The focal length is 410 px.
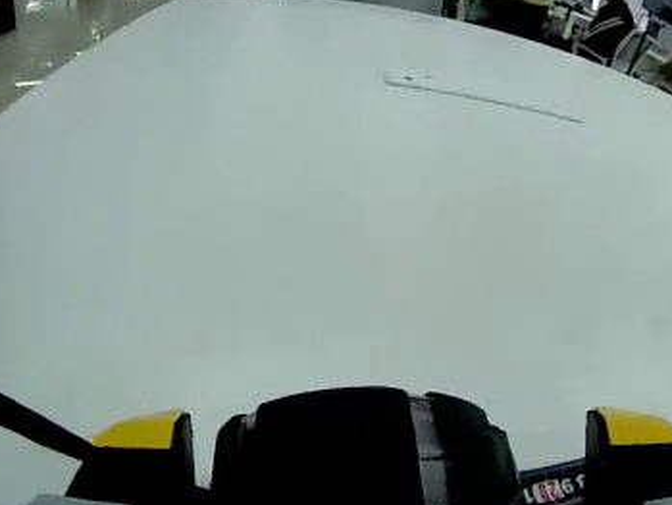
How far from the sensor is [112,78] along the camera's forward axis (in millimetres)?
393

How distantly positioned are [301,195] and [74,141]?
0.22 meters

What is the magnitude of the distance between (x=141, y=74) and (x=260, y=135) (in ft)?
0.71

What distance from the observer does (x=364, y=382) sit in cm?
17.6

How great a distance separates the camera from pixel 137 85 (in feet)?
1.24

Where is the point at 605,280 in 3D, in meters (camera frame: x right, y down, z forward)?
(0.180, 0.023, 0.232)

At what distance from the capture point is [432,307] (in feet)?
0.69

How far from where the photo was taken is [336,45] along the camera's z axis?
520 mm

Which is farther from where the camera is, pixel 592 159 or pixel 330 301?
pixel 592 159

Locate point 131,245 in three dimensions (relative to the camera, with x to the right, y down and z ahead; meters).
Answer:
(-0.122, -0.002, 0.221)

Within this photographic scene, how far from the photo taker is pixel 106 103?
347 mm

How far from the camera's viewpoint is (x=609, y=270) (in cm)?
23.9

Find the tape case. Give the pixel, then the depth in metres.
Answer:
(362, 471), 0.072 metres

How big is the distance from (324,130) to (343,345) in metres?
0.21

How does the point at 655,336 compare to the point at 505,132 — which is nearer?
the point at 655,336

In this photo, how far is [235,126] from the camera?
32.6 cm

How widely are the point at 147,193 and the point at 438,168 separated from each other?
217mm

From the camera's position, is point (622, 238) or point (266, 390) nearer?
point (266, 390)
